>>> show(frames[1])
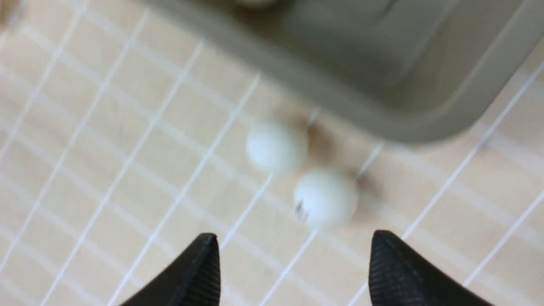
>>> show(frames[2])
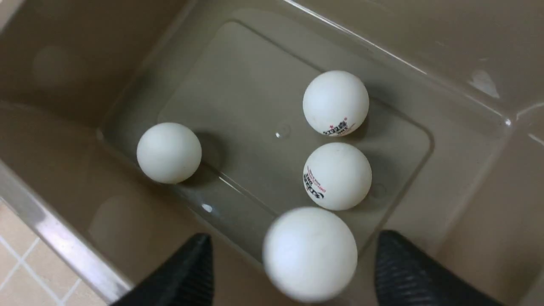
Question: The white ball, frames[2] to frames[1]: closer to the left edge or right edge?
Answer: Right edge.

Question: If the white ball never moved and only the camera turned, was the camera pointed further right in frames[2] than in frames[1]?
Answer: Yes.

